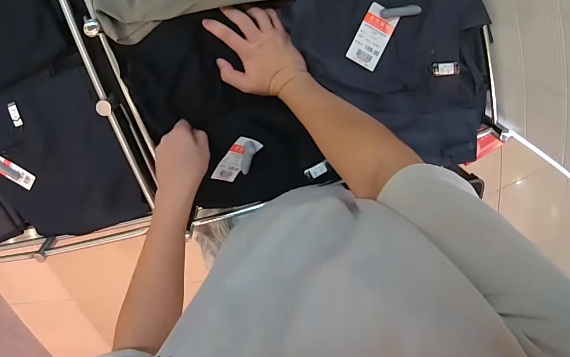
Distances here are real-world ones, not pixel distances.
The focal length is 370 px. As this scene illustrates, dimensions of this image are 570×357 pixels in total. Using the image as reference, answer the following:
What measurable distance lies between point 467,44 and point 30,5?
2.243 feet

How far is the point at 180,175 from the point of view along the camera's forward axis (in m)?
0.455

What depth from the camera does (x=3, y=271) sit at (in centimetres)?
159.2

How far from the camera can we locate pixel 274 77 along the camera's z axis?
51.8 centimetres

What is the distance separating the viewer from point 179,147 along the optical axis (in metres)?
0.477

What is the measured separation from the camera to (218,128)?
1.753 ft

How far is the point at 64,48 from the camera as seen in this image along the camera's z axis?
0.469 metres

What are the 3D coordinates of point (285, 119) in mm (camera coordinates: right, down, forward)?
(2, -90, 556)

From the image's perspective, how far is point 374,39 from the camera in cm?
48.6

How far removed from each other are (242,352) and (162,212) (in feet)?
0.854

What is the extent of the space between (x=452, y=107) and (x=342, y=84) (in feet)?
0.624

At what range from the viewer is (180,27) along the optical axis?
0.467 m

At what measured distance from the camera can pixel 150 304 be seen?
399 mm

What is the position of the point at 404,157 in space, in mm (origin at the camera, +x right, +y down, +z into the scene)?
(116, -18, 338)

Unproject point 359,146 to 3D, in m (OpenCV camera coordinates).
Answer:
(0.082, -0.034, 0.396)
